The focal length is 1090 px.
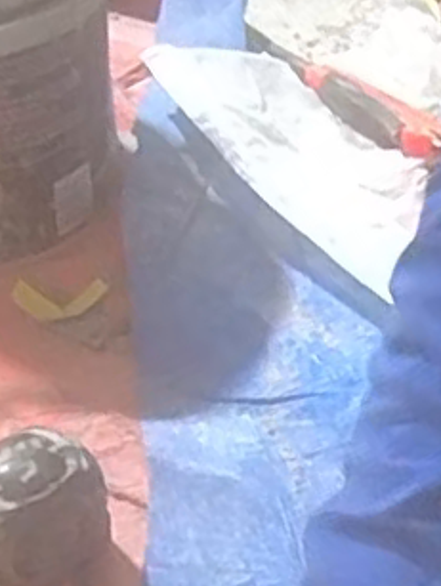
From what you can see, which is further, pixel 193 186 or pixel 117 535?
pixel 193 186

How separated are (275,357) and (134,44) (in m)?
0.31

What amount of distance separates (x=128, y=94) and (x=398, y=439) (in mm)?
469

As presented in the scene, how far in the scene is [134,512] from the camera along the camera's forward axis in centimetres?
48.9

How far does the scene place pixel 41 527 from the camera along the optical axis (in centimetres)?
43.2

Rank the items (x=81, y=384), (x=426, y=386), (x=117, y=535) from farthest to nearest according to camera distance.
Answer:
1. (x=81, y=384)
2. (x=117, y=535)
3. (x=426, y=386)

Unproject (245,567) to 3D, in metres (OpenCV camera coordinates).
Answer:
(0.011, 0.116, 0.463)

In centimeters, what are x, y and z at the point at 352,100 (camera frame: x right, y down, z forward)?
(8.3, -12.2, 69.3)

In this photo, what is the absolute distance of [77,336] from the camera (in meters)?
0.57

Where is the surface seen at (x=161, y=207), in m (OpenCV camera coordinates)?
(-0.034, -0.049, 0.631)

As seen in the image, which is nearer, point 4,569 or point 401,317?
point 401,317

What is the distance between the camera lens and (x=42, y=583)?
0.46m

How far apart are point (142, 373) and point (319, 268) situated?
0.391ft

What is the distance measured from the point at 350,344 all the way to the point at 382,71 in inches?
9.88

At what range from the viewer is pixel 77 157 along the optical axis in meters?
0.59

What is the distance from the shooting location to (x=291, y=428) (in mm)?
531

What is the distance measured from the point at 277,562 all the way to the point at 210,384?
0.11m

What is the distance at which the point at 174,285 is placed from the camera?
0.59 m

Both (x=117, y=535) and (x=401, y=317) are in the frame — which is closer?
(x=401, y=317)

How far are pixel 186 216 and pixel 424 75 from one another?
20.3cm

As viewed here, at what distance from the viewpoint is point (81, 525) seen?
17.83 inches

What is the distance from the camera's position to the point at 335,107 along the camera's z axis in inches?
27.77

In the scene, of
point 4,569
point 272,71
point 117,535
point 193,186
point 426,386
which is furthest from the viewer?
point 272,71
